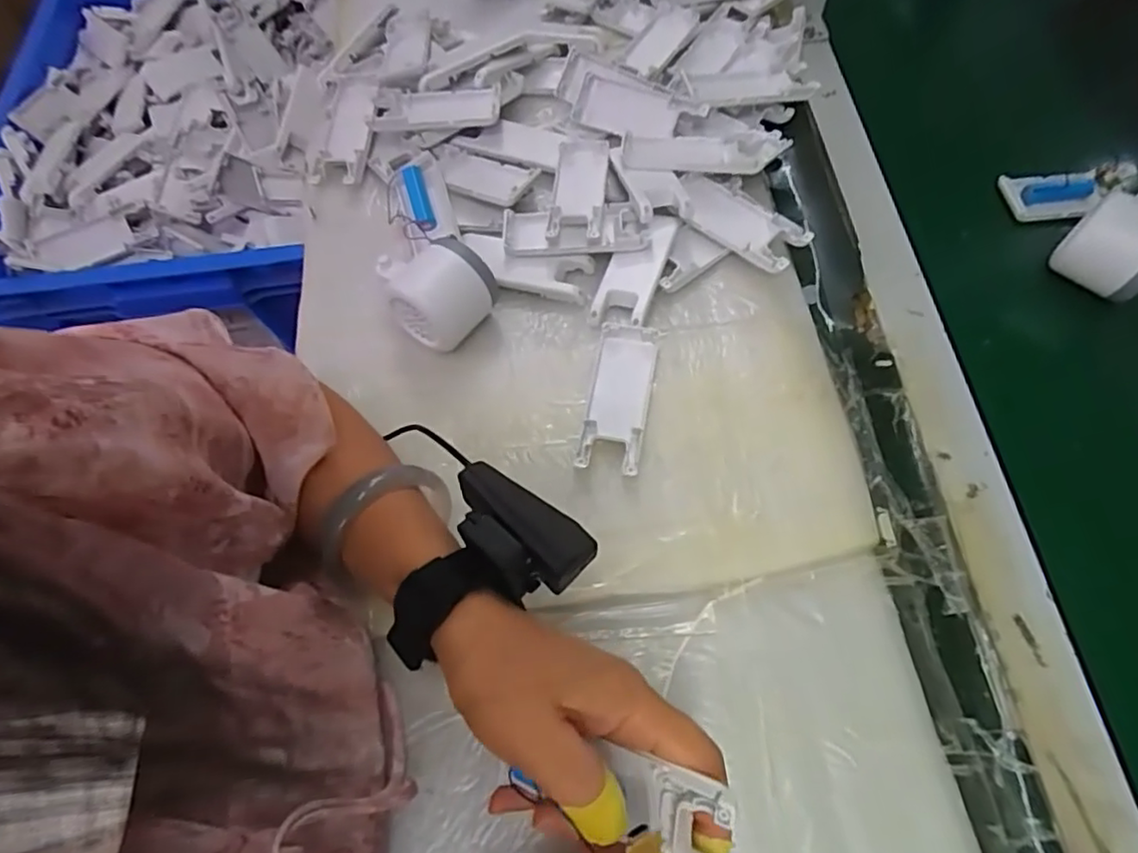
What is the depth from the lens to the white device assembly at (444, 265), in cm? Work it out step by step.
Edge pixels: (390, 181), (469, 336)
Actual size parallel to the image plane ≈ 12.2 cm
Apparent size = √((469 − 390)² + (336 − 181)²) = 174 px
Focal length ≈ 620 px
Distance from the camera = focal length × actual size / apparent size = 620 × 12.2 / 174 = 43.5 cm
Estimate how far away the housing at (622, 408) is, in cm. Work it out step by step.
Edge pixels: (649, 328), (624, 475)
Actual size parallel to the image plane ≈ 9.5 cm
Apparent size = √((649 − 624)² + (475 − 328)²) = 149 px
Distance from the camera = focal length × actual size / apparent size = 620 × 9.5 / 149 = 39.5 cm
